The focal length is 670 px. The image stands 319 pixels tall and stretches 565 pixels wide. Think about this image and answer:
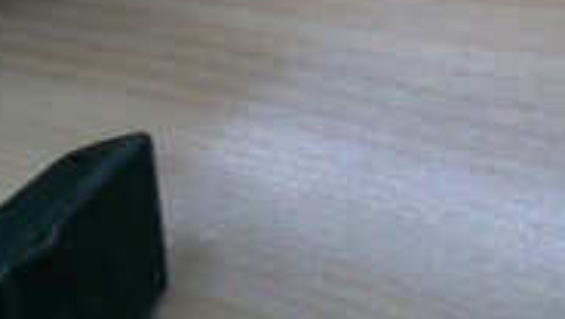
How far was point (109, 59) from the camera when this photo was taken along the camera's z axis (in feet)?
0.403

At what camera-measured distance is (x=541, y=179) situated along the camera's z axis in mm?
102

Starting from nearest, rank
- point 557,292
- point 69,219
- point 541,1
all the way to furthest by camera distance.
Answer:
1. point 69,219
2. point 557,292
3. point 541,1

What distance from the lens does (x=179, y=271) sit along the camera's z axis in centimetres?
10.3

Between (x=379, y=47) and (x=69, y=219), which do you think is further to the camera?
(x=379, y=47)

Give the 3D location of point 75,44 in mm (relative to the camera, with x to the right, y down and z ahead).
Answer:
(-36, -21, 125)

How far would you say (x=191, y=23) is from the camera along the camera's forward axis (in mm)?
124

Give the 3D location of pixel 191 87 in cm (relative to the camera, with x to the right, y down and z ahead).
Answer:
(-1.5, -1.2, 11.8)

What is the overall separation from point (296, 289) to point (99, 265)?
1.27 inches

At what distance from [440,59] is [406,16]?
0.011m

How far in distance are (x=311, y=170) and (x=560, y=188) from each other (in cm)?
4.0

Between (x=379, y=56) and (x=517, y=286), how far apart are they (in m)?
0.046

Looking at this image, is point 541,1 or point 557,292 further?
point 541,1

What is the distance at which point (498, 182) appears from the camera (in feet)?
0.336

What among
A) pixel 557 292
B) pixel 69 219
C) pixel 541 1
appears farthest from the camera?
pixel 541 1

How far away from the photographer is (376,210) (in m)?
0.103

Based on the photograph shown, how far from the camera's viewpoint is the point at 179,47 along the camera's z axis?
12.2 centimetres

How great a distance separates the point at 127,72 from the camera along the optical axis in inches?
4.77

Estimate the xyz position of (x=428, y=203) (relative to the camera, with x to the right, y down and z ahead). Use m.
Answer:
(0.023, 0.007, 0.102)

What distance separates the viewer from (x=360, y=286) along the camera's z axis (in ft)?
0.323

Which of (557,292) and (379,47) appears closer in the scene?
(557,292)

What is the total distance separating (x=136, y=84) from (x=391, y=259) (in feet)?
0.176

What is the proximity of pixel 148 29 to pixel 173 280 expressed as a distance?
0.156 ft
